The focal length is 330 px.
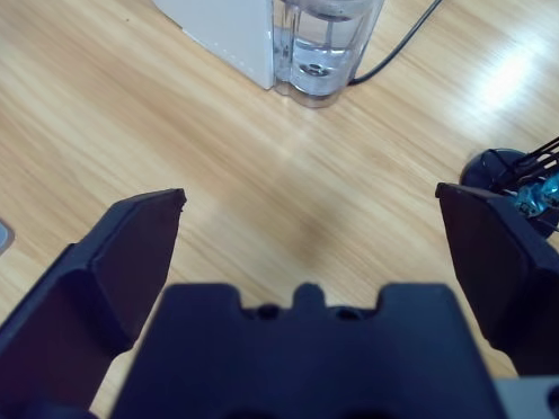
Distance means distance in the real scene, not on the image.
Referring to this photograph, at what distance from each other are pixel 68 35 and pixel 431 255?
18.22 inches

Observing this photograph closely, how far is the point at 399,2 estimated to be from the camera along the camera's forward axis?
0.413 metres

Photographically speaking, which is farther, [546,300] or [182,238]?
[182,238]

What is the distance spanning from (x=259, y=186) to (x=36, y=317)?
28.3 cm

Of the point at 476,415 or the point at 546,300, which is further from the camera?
the point at 546,300

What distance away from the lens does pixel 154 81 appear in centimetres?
37.8

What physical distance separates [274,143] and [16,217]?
0.256 meters

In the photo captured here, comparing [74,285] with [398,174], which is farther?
[398,174]

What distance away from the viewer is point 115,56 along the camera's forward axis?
0.385 meters

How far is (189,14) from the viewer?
354mm

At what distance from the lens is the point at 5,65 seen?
0.380 m

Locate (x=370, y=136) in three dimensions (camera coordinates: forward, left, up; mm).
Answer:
(364, -100, 81)

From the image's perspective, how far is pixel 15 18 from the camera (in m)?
0.397

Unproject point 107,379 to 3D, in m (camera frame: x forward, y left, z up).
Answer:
(0.301, 0.147, -0.146)

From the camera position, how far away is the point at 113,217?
3.73 inches

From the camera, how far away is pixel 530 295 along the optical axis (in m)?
0.073

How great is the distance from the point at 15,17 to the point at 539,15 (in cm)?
64.9
